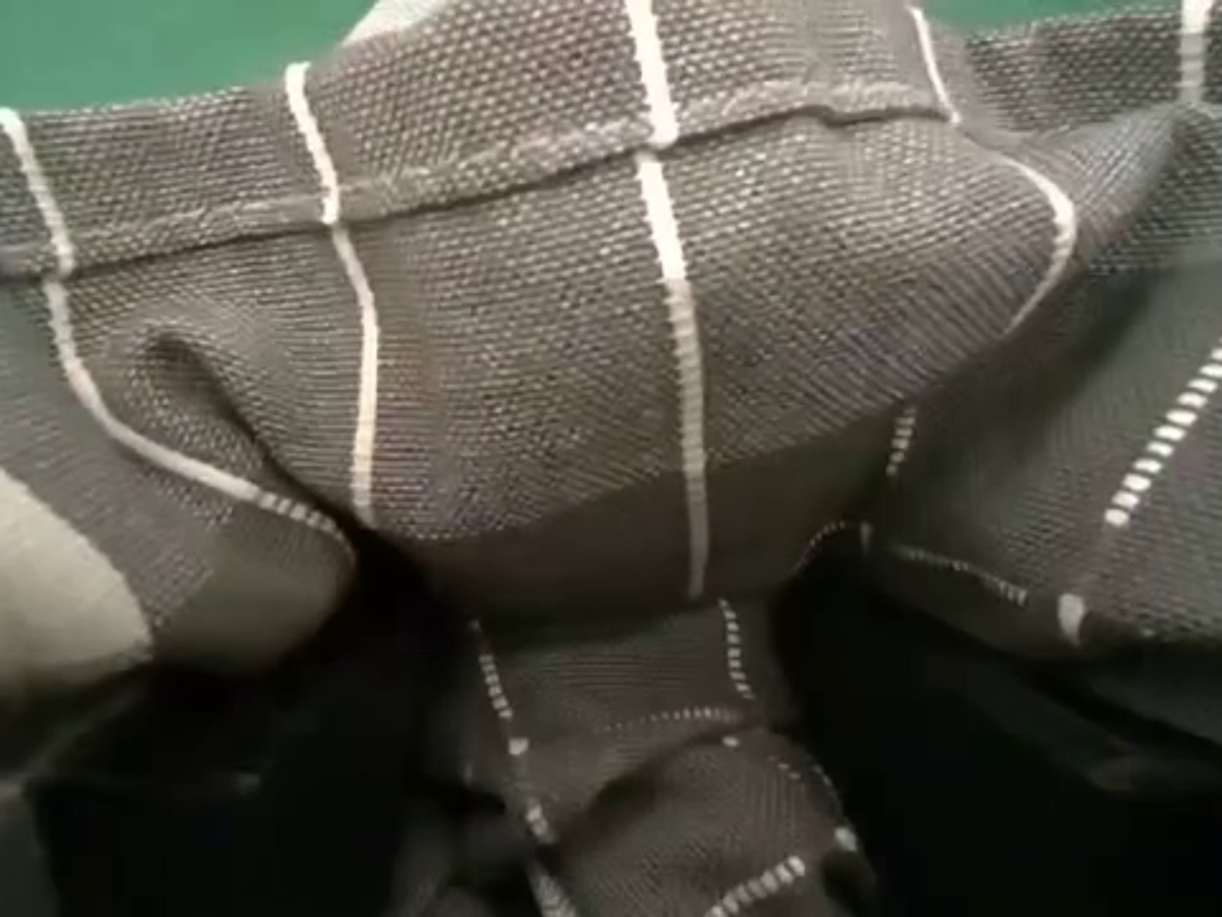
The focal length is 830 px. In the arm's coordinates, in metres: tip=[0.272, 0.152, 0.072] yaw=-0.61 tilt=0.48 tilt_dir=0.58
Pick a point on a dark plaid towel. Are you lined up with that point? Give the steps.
Dark plaid towel: pixel (673, 383)
Spot straight below the gripper: (604, 609)
Offset right in the image ≈ -0.006 m, after correcting for the viewing angle (in raw pixels, the point is right of the landing spot)
Offset up in the image ≈ 0.021 m
Image right, in the arm's axes = (cos(yaw), sin(yaw)) = (cos(-0.61), sin(-0.61)) = (0.820, -0.573)
Image up, in the arm's axes = (-sin(yaw), cos(yaw)) = (0.573, 0.820)
Move = offset right × image right + offset up × image up = -0.006 × (0.820, -0.573) + 0.021 × (0.573, 0.820) = (0.007, 0.021) m
New position = tip + move = (0.272, 0.152) + (0.007, 0.021) = (0.279, 0.173) m
Distance to move = √(0.007² + 0.021²) = 0.022 m
Lined up (within 0.02 m)? 0.022 ≥ 0.02, so no
